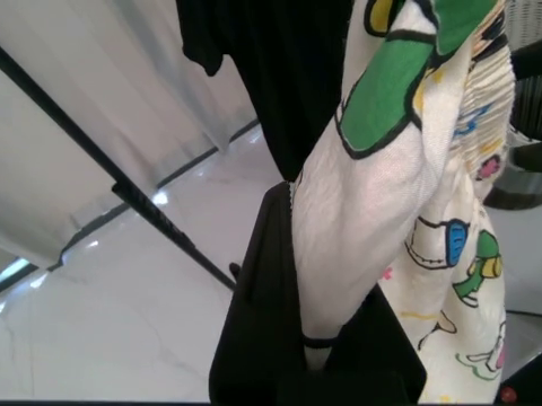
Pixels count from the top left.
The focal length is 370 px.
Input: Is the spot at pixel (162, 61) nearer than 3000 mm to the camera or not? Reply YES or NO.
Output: YES
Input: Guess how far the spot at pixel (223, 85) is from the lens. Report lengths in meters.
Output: 1.562 m from the camera.
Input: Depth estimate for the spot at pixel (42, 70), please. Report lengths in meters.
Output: Roughly 1.198 m from the viewpoint.
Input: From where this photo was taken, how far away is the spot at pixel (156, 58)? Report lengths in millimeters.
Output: About 1343 mm.
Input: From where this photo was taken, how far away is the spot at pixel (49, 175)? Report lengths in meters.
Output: The camera is 1.437 m from the spot at pixel (49, 175).
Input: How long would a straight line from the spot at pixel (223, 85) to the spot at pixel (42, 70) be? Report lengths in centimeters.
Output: ~67.2 cm
